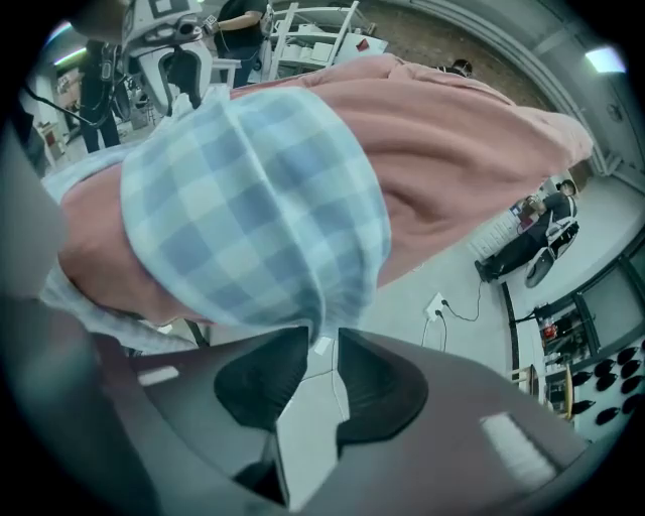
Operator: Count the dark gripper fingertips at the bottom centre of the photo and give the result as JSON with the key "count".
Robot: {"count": 2}
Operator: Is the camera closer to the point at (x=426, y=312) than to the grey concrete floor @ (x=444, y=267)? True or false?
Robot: true
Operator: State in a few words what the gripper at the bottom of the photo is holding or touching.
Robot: The edge of a fabric item
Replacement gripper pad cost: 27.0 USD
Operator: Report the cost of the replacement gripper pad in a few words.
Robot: 27.0 USD
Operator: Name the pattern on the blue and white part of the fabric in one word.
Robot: Checkered
